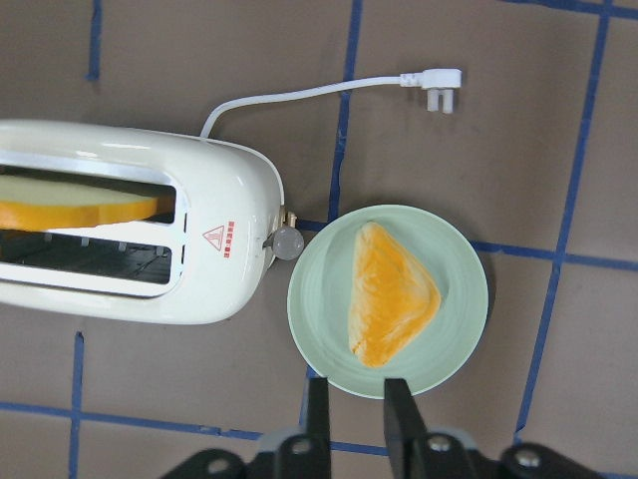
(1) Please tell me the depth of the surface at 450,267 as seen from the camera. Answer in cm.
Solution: 46.7 cm
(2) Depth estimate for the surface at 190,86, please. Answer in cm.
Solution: 44.7 cm
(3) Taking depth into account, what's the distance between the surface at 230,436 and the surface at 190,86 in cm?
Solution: 37.2 cm
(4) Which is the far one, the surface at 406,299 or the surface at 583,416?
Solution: the surface at 583,416
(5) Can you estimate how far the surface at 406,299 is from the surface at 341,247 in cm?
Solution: 8.3 cm
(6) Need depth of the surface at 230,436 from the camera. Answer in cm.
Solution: 50.7 cm
